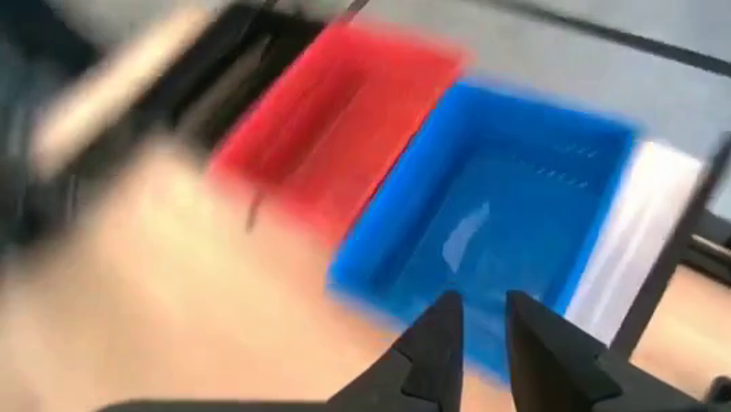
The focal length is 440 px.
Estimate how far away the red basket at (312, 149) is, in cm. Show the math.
Real size ≈ 14.4 cm
Opposite edges: (276, 200), (395, 33)
Size in the image = √((395 − 276)² + (200 − 33)²) = 205 px
Depth = focal length × real size ÷ size in the image = 440 × 14.4 ÷ 205 = 30.9 cm
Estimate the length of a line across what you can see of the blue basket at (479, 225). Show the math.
Real size ≈ 11.6 cm
Opposite edges: (399, 160), (585, 263)
Size in the image = √((585 − 399)² + (263 − 160)²) = 213 px
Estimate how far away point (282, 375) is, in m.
0.42
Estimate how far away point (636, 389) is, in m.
0.06
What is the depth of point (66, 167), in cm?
58.3
